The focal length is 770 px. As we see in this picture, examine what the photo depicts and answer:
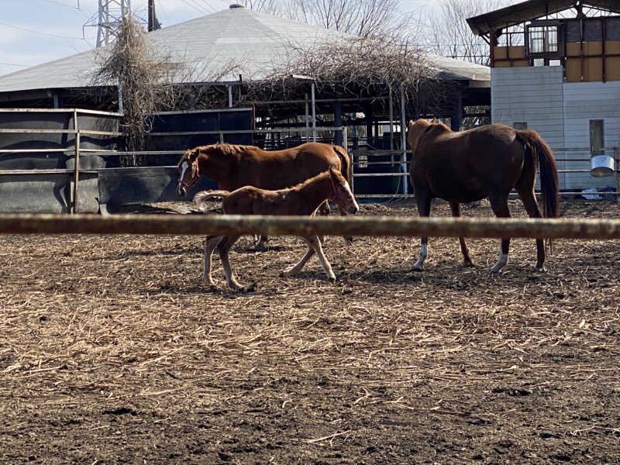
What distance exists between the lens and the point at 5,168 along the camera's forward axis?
16438 millimetres

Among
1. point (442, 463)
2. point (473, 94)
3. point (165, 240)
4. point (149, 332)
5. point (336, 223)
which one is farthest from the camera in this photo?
point (473, 94)

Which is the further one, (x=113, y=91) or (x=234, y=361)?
(x=113, y=91)

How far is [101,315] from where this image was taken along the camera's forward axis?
657 cm

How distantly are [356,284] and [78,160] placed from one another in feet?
36.6

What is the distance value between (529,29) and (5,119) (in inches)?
653

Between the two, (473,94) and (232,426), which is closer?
(232,426)

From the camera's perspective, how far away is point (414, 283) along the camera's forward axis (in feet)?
26.1

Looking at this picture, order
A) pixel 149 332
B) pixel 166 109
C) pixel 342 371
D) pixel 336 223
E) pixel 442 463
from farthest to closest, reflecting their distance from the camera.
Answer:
1. pixel 166 109
2. pixel 149 332
3. pixel 342 371
4. pixel 442 463
5. pixel 336 223

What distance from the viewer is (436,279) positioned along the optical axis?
816cm

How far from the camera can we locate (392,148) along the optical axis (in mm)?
22719

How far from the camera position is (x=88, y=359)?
5.20 meters

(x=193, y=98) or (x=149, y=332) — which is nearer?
(x=149, y=332)

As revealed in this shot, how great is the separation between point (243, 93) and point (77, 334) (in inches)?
688

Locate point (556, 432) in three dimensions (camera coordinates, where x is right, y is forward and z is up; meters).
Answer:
(1.19, 3.70, -0.97)

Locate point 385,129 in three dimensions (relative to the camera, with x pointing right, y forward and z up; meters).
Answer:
(3.92, 39.81, 5.33)

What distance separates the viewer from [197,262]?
965 cm

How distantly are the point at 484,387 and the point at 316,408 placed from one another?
105cm

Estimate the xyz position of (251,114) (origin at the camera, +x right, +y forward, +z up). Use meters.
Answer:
(-1.44, 18.92, 2.92)

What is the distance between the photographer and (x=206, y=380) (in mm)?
4680

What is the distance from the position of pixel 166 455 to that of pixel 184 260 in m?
6.54

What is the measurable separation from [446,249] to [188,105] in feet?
44.0

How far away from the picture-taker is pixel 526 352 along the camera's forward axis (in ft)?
17.3
